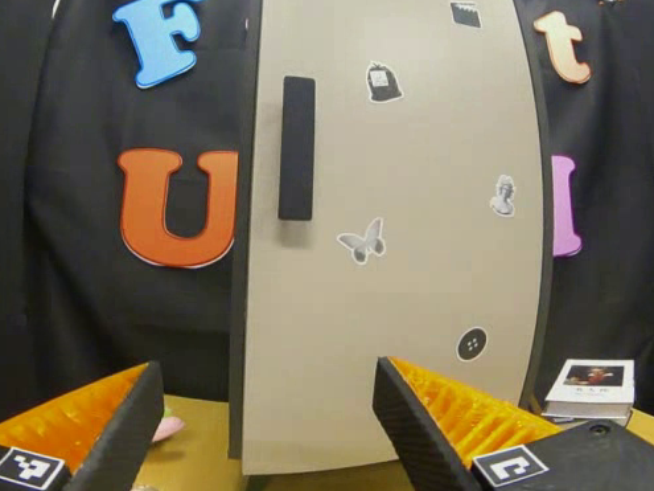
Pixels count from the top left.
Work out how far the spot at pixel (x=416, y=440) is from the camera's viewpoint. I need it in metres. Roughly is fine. 0.11 m.
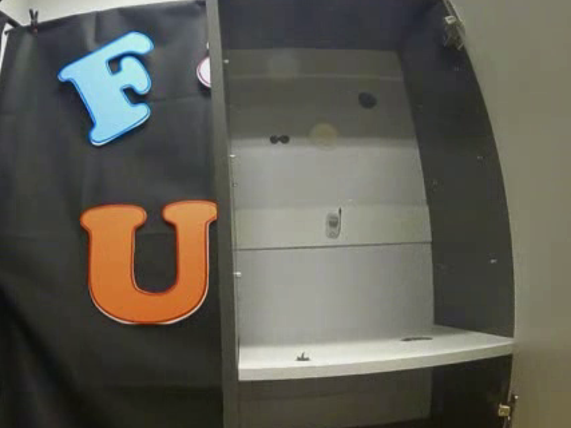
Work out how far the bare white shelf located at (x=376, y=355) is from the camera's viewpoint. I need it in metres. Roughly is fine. 0.43 m.
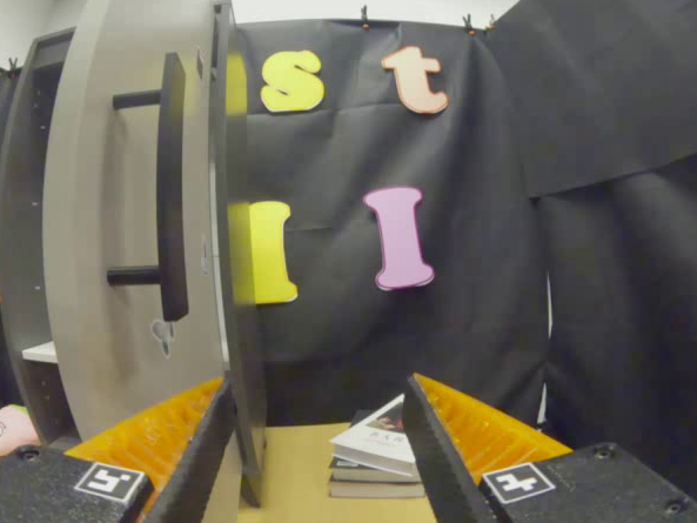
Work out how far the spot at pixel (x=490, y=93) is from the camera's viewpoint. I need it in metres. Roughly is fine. 1.00 m.
